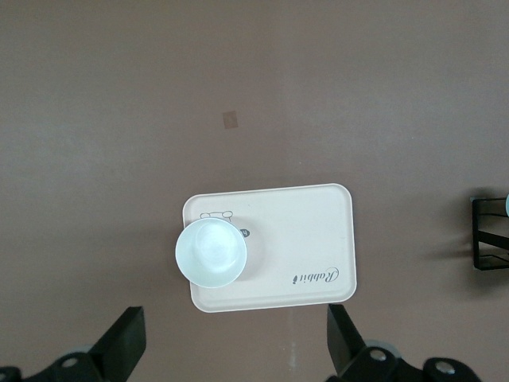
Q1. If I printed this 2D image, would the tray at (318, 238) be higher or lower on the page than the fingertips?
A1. Higher.

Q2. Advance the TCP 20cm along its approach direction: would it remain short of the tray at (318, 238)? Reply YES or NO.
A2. YES.

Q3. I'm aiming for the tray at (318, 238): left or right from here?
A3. Right.

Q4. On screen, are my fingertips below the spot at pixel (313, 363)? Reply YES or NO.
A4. NO.

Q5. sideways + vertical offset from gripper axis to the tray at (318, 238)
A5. Right: 12.3cm; down: 5.4cm.

